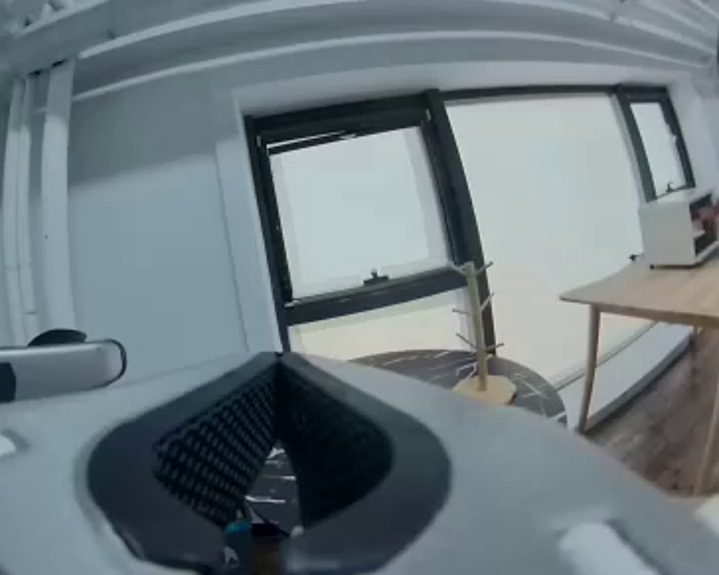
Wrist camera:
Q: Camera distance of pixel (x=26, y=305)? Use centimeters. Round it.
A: 58 centimeters
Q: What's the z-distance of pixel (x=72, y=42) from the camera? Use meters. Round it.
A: 0.44 meters
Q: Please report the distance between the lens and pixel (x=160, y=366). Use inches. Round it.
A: 36 inches
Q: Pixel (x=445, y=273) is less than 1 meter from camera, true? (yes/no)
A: no
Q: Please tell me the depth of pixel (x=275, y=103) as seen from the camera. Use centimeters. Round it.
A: 107 centimeters
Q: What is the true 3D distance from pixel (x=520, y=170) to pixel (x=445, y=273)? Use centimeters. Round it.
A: 74 centimeters
